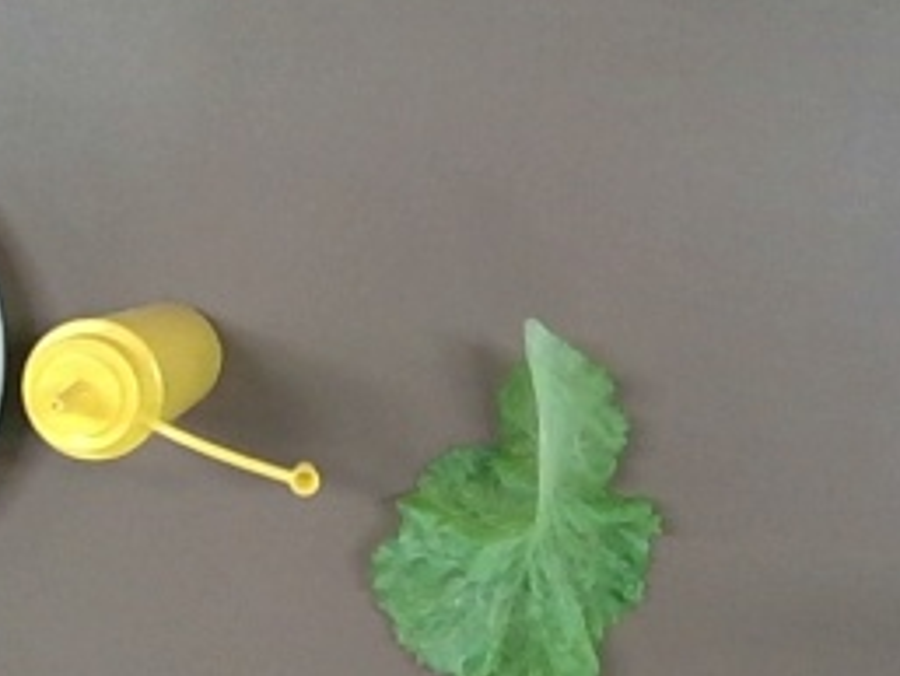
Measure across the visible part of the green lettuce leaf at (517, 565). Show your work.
Actual span ≈ 14.0 cm
Edges: (439, 675), (625, 416)
Apparent span = √((625 − 439)² + (675 − 416)²) = 319 px
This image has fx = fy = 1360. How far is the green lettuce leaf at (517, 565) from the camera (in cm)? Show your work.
Depth = focal length × actual span ÷ apparent span = 1360 × 14.0 ÷ 319 = 59.7 cm
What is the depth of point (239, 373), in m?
0.592
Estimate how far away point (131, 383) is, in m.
0.445
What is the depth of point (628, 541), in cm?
58.6
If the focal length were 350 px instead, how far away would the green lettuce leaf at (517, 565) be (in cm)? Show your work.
Depth = focal length × actual span ÷ apparent span = 350 × 14.0 ÷ 319 = 15.4 cm
